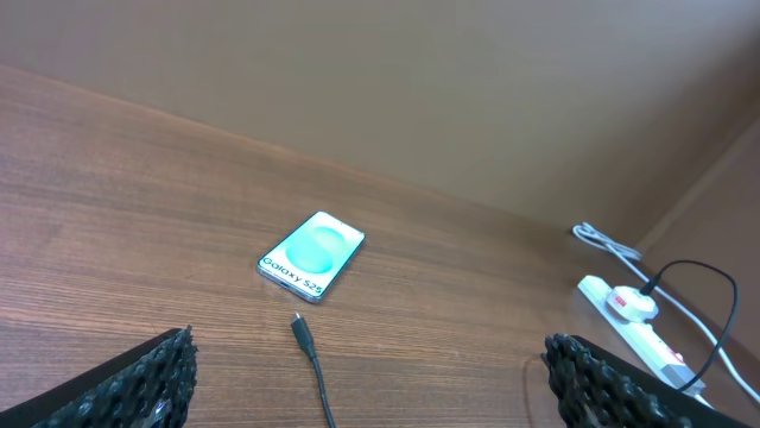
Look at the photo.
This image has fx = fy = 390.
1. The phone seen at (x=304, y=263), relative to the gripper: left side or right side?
Left.
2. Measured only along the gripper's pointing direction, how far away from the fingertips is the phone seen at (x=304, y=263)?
Approximately 25.5 cm.
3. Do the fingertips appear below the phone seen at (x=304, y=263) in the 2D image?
Yes.
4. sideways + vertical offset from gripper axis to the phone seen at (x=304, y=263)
7.6 cm to the left and 14.1 cm down.
